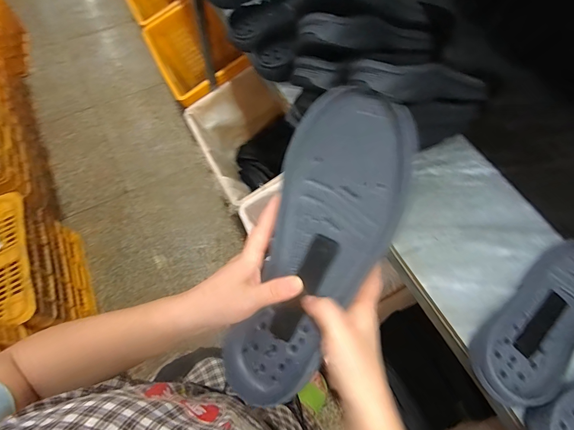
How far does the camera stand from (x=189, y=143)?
5.595 feet

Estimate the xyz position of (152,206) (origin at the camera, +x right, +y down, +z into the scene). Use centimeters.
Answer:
(-65.9, -4.1, 154.2)

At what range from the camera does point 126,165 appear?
5.404 ft

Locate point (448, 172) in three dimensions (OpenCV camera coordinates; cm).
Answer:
(27.6, -7.4, 56.6)

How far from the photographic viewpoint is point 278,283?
29.9 centimetres

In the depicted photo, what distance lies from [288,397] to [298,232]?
0.510 ft

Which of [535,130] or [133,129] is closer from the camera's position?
[535,130]

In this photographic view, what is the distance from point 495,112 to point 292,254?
540mm

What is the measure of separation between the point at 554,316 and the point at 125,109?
200.1cm

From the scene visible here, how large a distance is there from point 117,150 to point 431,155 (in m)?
1.625

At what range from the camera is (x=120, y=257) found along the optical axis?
56.18 inches

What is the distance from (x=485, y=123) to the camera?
0.602 metres

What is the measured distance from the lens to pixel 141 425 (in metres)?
0.229

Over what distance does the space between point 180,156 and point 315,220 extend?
1.518 m

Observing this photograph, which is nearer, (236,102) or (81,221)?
(236,102)

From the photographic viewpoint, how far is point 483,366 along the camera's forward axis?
42.0 cm

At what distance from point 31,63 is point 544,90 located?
2.775 m

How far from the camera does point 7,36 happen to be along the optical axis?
6.171 feet

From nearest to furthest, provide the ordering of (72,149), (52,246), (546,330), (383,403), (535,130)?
(383,403), (546,330), (535,130), (52,246), (72,149)

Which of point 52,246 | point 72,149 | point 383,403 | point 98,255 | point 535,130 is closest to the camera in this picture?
point 383,403

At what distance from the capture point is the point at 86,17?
7.158 feet

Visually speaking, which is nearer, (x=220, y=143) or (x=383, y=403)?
(x=383, y=403)

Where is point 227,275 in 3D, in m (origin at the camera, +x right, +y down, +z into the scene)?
(-0.058, 0.058, 0.307)
